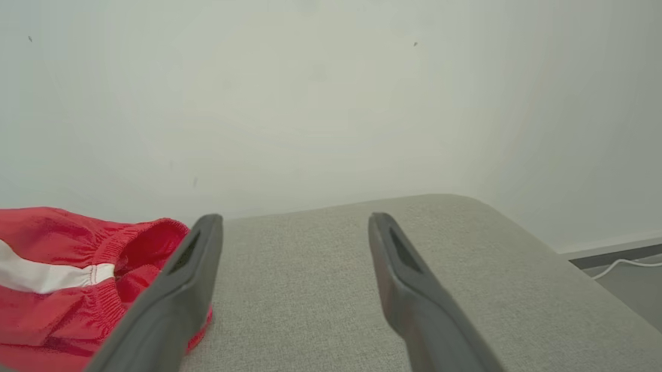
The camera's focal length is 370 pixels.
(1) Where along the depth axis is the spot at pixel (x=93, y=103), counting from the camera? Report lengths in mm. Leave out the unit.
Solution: 511
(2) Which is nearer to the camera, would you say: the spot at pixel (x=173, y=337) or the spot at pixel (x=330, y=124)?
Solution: spot at pixel (x=173, y=337)
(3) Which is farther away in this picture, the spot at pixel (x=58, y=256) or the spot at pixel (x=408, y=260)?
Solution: spot at pixel (x=58, y=256)
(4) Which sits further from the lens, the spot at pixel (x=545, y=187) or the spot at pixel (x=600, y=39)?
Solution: spot at pixel (x=545, y=187)
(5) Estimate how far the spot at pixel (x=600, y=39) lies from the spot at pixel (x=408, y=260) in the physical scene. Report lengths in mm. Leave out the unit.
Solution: 781
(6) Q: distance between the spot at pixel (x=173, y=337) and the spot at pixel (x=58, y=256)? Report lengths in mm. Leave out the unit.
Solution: 245
